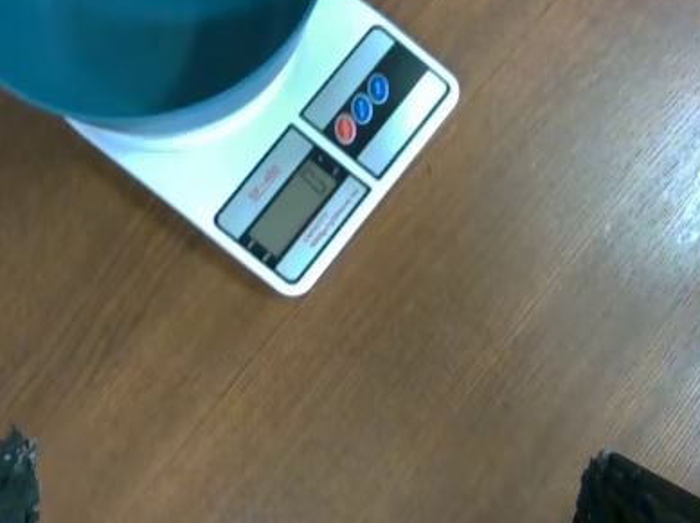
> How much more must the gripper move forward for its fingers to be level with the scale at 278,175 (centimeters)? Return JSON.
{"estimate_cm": 23.0}
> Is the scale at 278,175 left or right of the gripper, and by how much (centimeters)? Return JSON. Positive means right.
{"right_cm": -2.1}
